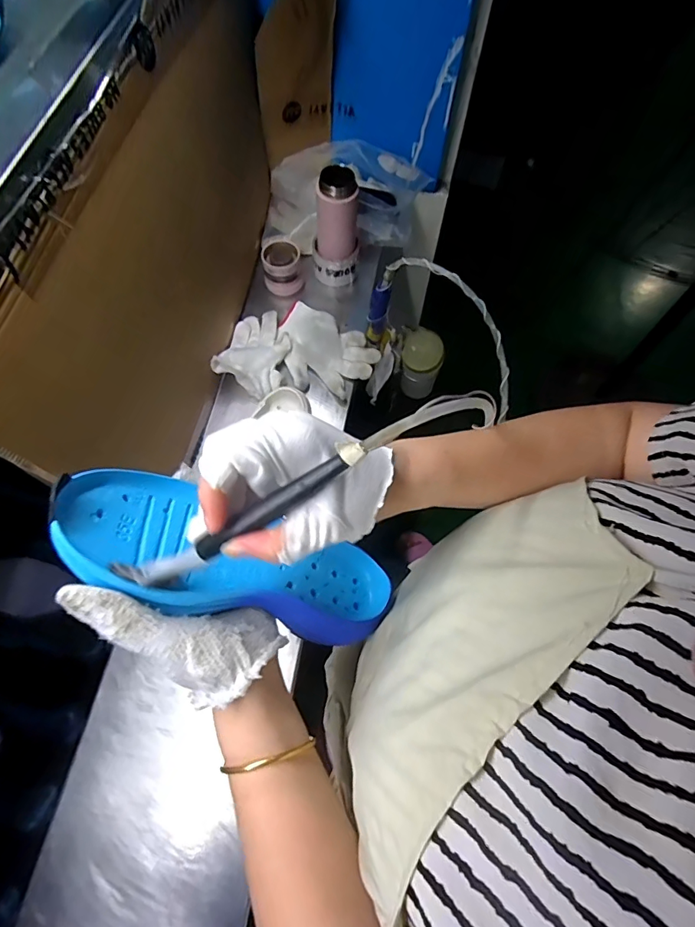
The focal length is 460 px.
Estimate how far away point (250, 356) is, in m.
0.710
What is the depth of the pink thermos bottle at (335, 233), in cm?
75.9
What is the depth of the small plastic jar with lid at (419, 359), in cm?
85.8
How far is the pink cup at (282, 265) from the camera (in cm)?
81.0
